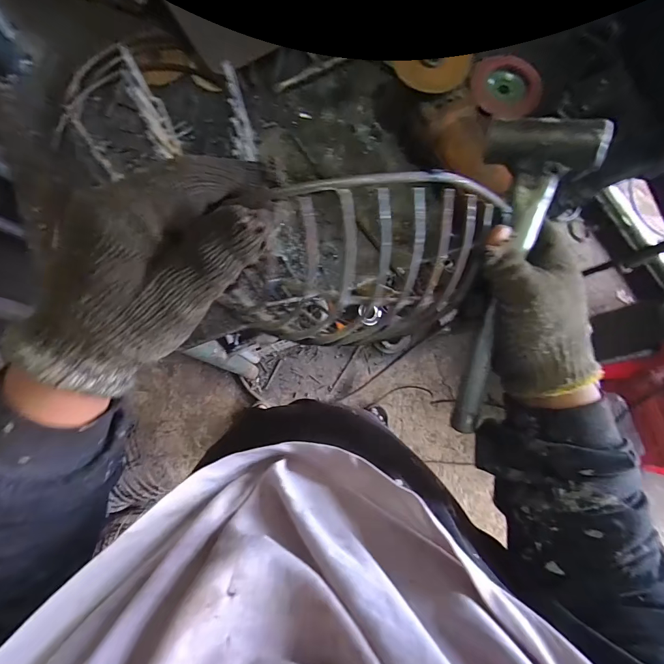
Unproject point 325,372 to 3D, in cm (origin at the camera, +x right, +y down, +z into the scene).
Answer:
(-2.5, 14.4, 130.4)

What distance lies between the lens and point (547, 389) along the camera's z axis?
261 mm

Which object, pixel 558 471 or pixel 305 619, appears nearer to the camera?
pixel 305 619

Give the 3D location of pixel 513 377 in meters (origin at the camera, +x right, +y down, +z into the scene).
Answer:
(0.142, 0.036, 0.284)

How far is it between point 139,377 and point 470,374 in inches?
48.51

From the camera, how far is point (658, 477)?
1.237 meters

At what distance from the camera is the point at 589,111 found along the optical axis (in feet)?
1.342

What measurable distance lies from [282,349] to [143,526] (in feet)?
3.571

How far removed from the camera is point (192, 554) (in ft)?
0.620

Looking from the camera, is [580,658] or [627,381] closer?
[580,658]

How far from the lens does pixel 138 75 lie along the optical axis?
14.61 inches

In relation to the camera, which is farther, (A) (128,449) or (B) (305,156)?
(A) (128,449)

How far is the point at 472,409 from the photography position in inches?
12.38

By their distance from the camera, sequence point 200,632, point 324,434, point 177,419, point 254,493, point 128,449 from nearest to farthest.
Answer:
point 200,632 → point 254,493 → point 324,434 → point 128,449 → point 177,419

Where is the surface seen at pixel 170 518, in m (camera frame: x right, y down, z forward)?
(-0.098, 0.114, 0.221)

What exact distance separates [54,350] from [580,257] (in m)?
1.617

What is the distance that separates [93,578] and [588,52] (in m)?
0.741

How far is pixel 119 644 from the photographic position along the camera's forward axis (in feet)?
0.466

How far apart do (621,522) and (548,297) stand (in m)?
0.165

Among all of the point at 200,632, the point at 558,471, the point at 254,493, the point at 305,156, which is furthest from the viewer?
the point at 305,156

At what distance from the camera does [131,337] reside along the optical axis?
18.0 cm

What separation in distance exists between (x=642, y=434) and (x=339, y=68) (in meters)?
1.363

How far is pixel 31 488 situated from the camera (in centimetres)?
19.4
